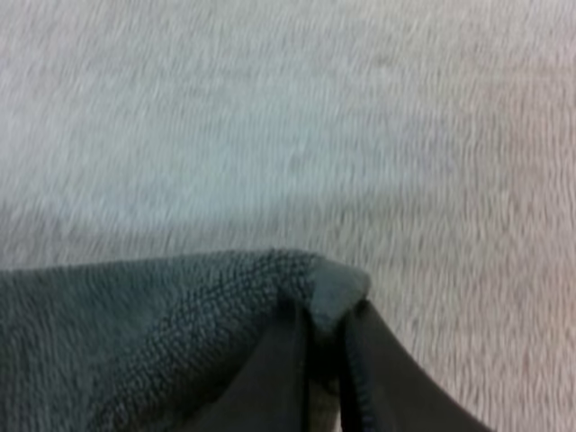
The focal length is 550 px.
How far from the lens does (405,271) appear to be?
21.3cm

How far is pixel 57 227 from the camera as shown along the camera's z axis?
0.235 m

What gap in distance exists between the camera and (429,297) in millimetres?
210

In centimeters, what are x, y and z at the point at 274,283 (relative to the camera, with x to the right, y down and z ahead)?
(-0.5, 1.4, 12.8)

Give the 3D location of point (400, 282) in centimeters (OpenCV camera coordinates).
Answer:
(4.1, 2.2, 21.3)

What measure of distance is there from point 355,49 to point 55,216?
147 mm

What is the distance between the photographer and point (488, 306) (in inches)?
8.15

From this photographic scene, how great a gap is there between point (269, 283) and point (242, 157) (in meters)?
0.112

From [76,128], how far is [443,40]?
163 millimetres

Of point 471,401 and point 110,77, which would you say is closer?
point 471,401

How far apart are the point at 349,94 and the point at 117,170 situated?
0.343ft

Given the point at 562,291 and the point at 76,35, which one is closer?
the point at 562,291

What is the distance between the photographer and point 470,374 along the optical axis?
0.203m

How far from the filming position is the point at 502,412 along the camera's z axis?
7.81 inches

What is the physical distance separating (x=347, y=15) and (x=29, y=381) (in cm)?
20.0

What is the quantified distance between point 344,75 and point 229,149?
58 mm

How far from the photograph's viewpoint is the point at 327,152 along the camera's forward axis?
0.228 meters

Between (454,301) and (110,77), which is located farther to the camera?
(110,77)

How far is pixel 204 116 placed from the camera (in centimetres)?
23.8

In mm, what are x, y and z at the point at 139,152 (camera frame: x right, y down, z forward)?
(-67, -31, 238)

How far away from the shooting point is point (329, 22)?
24.0 centimetres
